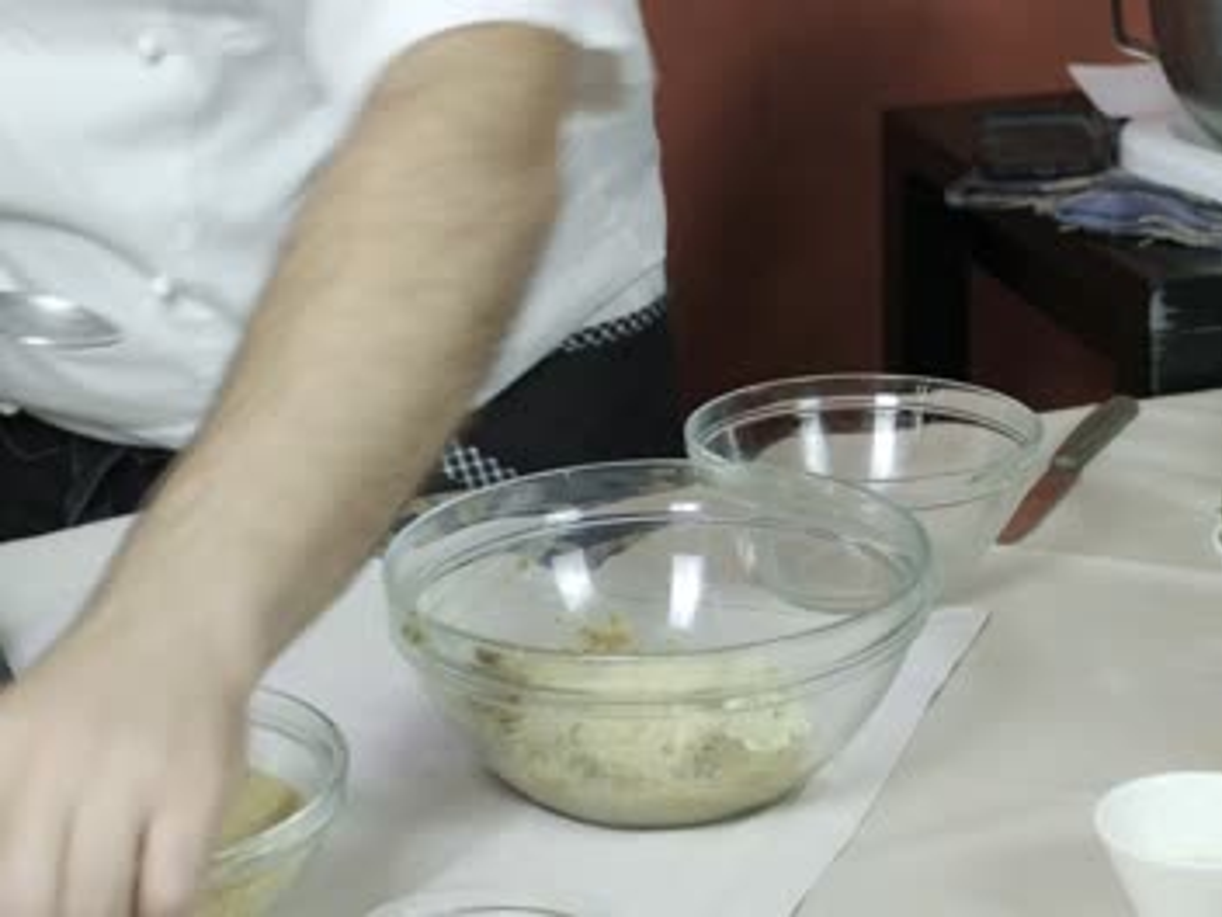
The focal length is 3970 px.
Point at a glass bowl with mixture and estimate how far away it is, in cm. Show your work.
Pixel: (657, 633)
Edges: (394, 633), (921, 620)
Apparent span = sqrt((921 - 394)**2 + (633 - 620)**2) = 527 px
True span ~ 26.2 cm
Distance from the camera = focal length * true span / apparent span = 3970 * 26.2 / 527 = 197.4 cm
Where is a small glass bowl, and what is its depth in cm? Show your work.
Pixel: (890, 446)
Edges: (699, 408), (1032, 477)
Apparent span = sqrt((1032 - 699)**2 + (477 - 408)**2) = 340 px
True span ~ 18.7 cm
Distance from the camera = focal length * true span / apparent span = 3970 * 18.7 / 340 = 218.3 cm
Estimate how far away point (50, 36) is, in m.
2.219
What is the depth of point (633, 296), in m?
2.621
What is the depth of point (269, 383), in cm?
166.4
